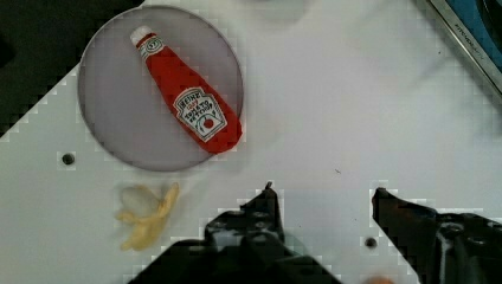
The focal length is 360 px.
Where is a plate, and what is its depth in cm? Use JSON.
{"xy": [111, 118], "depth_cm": 50.8}
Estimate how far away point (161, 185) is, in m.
0.537
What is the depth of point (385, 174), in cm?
55.0
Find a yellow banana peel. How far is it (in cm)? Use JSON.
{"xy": [145, 215], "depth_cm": 52.9}
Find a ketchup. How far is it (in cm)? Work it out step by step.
Location: (188, 101)
Edge pixels: (132, 34), (232, 146)
Span in the image = √((232 - 132)² + (146 - 34)²) = 150 px
Actual span ≈ 20.4 cm
Depth = focal length · actual span / span in the image = 360 · 20.4 / 150 = 49.0 cm
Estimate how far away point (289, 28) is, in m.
0.531
